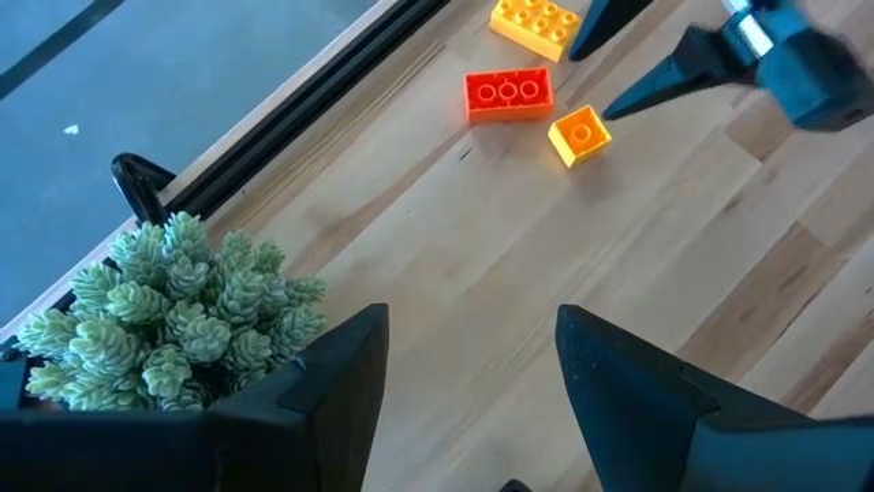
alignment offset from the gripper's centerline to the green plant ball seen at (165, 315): Left: 14 cm / down: 5 cm.
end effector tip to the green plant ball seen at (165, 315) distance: 17 cm.
